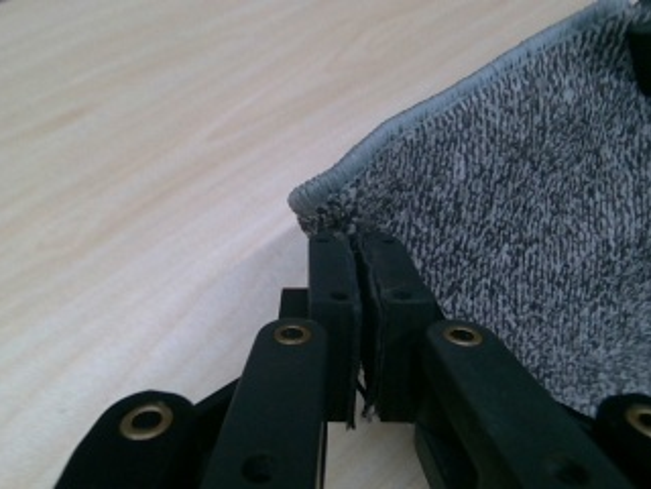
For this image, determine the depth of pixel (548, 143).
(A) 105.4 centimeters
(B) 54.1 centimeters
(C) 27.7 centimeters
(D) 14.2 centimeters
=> D
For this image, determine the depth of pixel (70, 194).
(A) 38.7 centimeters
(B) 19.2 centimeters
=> B
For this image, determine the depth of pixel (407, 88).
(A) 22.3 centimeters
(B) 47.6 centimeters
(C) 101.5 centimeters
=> A
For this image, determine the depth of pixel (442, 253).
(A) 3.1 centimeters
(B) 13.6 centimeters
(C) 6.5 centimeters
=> B
